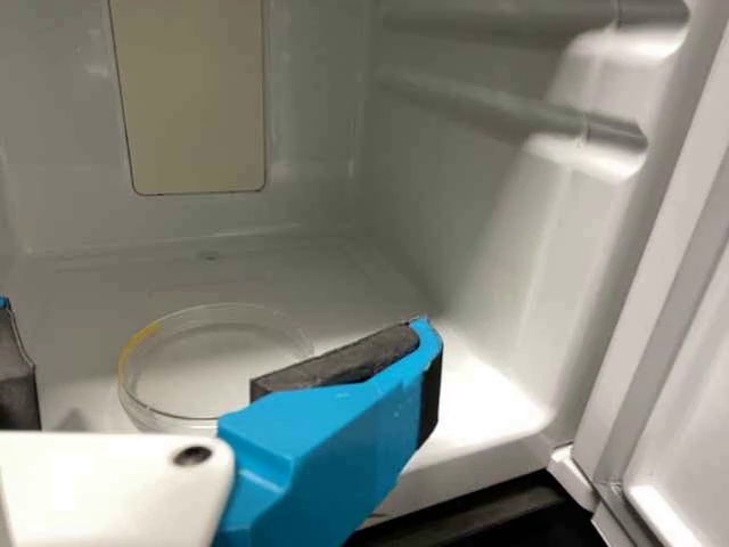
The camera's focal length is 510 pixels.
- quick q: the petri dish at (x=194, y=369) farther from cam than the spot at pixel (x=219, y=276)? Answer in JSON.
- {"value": false}
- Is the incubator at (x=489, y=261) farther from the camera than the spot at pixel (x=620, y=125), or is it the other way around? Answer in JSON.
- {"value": "incubator at (x=489, y=261)"}
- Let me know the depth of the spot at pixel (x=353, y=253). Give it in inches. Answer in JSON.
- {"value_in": 17.6}
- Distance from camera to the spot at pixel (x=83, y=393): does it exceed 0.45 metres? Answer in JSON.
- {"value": false}
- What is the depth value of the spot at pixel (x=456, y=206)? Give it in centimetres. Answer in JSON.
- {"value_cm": 32.9}
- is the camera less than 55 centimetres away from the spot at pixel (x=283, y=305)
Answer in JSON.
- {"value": true}
